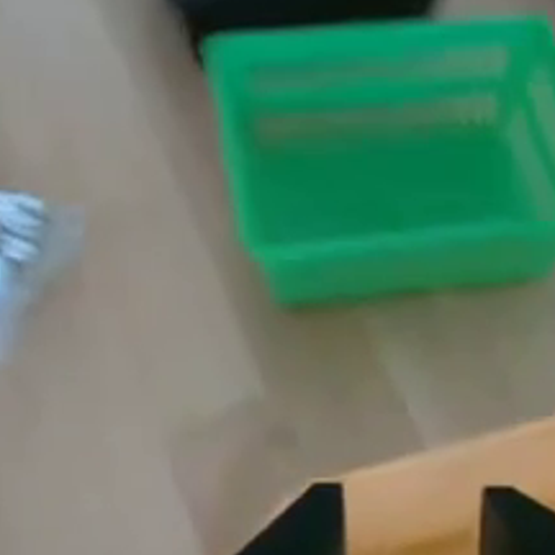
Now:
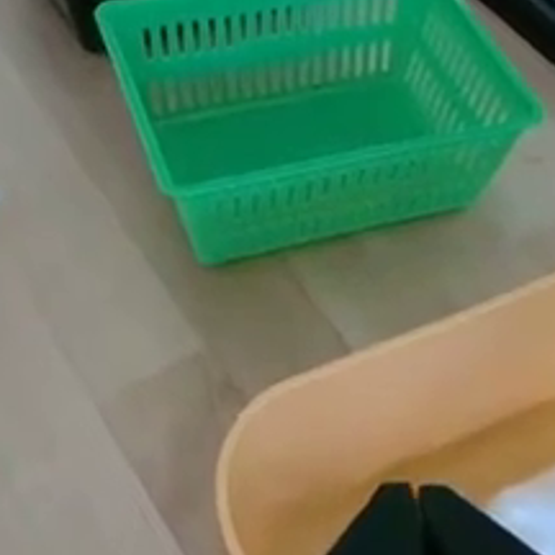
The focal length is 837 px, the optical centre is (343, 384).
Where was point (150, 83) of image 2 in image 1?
[251, 114]
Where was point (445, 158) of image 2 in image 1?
[526, 239]
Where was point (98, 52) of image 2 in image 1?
[210, 68]
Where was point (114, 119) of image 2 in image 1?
[216, 141]
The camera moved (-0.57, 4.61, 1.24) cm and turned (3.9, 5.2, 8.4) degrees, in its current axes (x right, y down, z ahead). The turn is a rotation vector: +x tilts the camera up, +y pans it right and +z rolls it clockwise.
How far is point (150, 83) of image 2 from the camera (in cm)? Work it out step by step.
Match in image 1: (251, 114)
Lens distortion: small
Without the rotation = (251, 114) rotated by (-3.9, -5.2, -8.4) degrees = (141, 193)
Shift in y = 193 - 83 = 110 px
Pixels from centre = 193 - 384 = -191 px
Depth = (focal length * move down - pixels from centre * move ahead) / shift = (837 * 4.61 - (-191) * 1.24) / 110 = (3858.57 - (-236.84)) / 110 = 4095.41 / 110 = 37.2 cm
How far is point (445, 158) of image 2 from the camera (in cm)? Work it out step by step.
Match in image 1: (526, 239)
Lens distortion: small
Without the rotation = (526, 239) rotated by (-3.9, -5.2, -8.4) degrees = (428, 280)
Shift in y = 280 - 158 = 122 px
Pixels from centre = 280 - 384 = -104 px
Depth = (focal length * move down - pixels from centre * move ahead) / shift = (837 * 4.61 - (-104) * 1.24) / 122 = (3858.57 - (-128.96)) / 122 = 3987.53 / 122 = 32.7 cm
